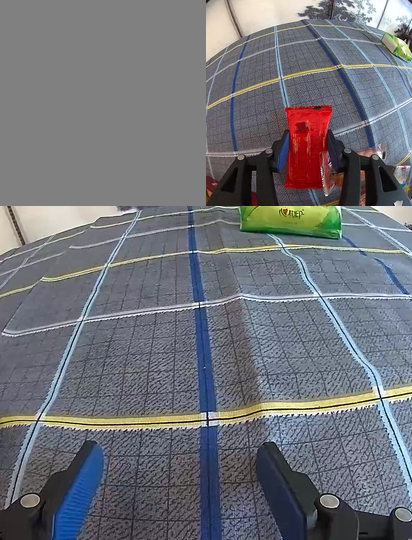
Q1. What's the distance from my viewpoint to the surface at (347, 329)?
A1. about 7.3 in

Q2. I want to know how far the surface at (40, 284) is from the camera.
A2. about 11.6 in

Q3. For this image, determine the depth of the green pack at (289, 208).
A3. about 11.4 in

Q4. What's the z-distance of the surface at (206, 451) from the camera?
A4. about 5.2 in

Q5. Depth to the surface at (371, 388), please.
A5. about 5.8 in

Q6. From where this photo was taken, how far away is the surface at (21, 410)?
A6. about 6.3 in

Q7. Give me the depth of the surface at (253, 387).
A7. about 6.1 in

Q8. Range to the surface at (112, 432)?
A8. about 5.7 in

